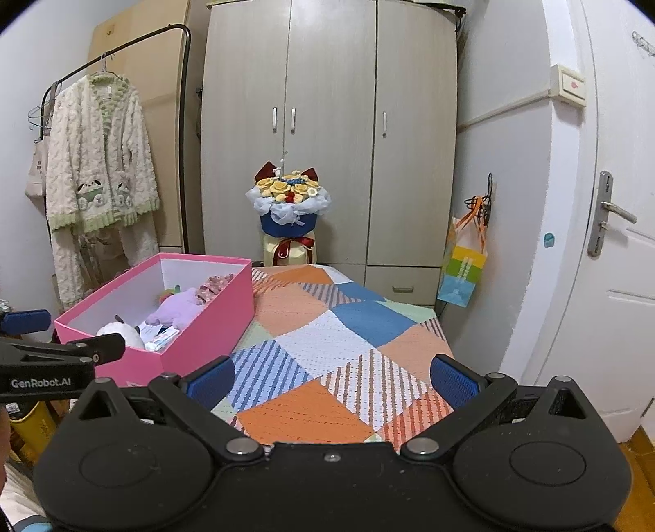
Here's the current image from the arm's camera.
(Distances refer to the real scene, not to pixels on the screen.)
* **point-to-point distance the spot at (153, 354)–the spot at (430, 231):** 120.5cm
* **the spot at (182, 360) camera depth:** 30.4cm
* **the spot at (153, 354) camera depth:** 26.1cm
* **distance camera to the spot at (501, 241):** 79.2cm
